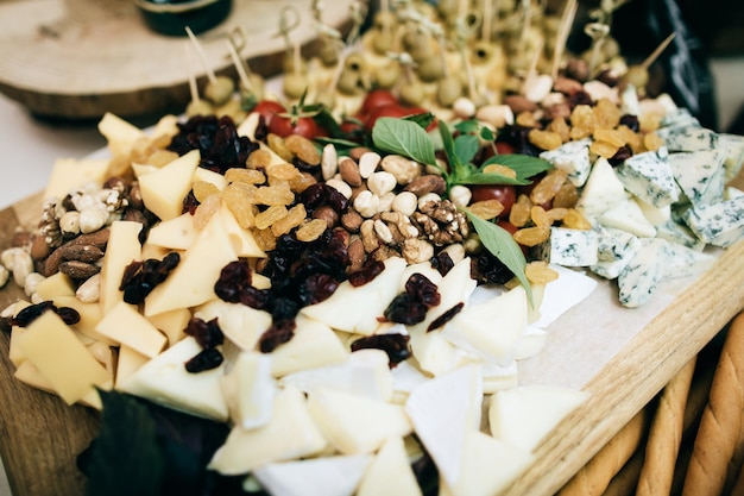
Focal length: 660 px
Q1. In terms of distance from the camera, does the dried cranberry @ (386, 346) exceed the wooden skewer @ (202, 55)? Reply YES or NO.
A1. NO

Q2. In terms of distance from the camera, does the cherry tomato @ (292, 126) exceed the yellow cheese cube @ (194, 272)? Reply YES or NO.
A2. YES

Q3. In terms of distance from the camera, does the blue cheese cube @ (643, 272) exceed the cheese cube @ (62, 358)? Reply YES or NO.
A3. YES

Q4. In terms of distance from the camera, does point (355, 391) exceed point (71, 146)? Reply YES or NO.
A4. NO

